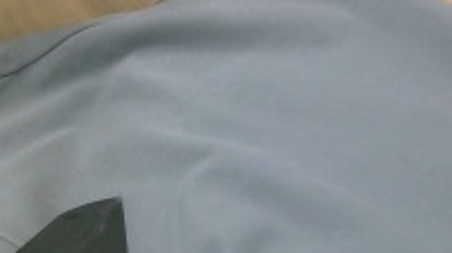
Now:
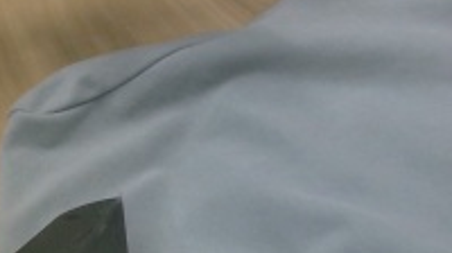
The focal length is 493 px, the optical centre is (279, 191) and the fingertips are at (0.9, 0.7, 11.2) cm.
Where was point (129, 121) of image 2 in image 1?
[44, 90]
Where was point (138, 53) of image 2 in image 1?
[50, 32]
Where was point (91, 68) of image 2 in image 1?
[9, 47]
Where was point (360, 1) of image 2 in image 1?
out of view
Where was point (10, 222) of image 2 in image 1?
out of view
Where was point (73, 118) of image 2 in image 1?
out of view
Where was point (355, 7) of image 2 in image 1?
out of view
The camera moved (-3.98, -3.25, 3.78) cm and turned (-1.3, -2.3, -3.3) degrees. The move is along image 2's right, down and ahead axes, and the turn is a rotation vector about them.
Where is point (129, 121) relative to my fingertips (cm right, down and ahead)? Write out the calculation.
In image 1: (44, 90)
Lens distortion: small
Without the rotation = (44, 90) rotated by (1.3, 2.3, 3.3) degrees = (73, 68)
Shift in x = 73 - 129 = -56 px
Pixels from centre = 73 - 279 = -206 px
Depth = (focal length * move right - pixels from centre * move ahead) / shift = (493 * (-3.98) - (-206) * 3.78) / (-56) = (-1962.14 - (-778.68)) / (-56) = -1183.46 / (-56) = 21.1 cm
Right of the camera = (x - centre x) * depth / focal length = (129 - 279) * 21.1 / 493 = -6.4 cm
Down from the camera = (y - centre y) * depth / focal length = (121 - 191) * 21.1 / 493 = -3.0 cm
Offset = (right, down, depth) - fingertips = (-6.4, -3.0, 21.1) - (0.9, 0.7, 11.2) = (-7.3, -3.7, 9.9) cm
Between the fingers? no
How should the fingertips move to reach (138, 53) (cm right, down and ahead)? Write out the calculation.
In image 1: (50, 32)
Lens distortion: small
Without the rotation = (50, 32) rotated by (1.3, 2.3, 3.3) degrees = (82, 10)
Shift in x = 82 - 138 = -56 px
Pixels from centre = 82 - 279 = -197 px
Depth = (focal length * move right - pixels from centre * move ahead) / shift = (493 * (-3.98) - (-197) * 3.78) / (-56) = (-1962.14 - (-744.66)) / (-56) = -1217.48 / (-56) = 21.7 cm
Right of the camera = (x - centre x) * depth / focal length = (138 - 279) * 21.7 / 493 = -6.2 cm
Down from the camera = (y - centre y) * depth / focal length = (53 - 191) * 21.7 / 493 = -6.1 cm
Offset = (right, down, depth) - fingertips = (-6.2, -6.1, 21.7) - (0.9, 0.7, 11.2) = (-7.1, -6.8, 10.5) cm
Between the fingers? no
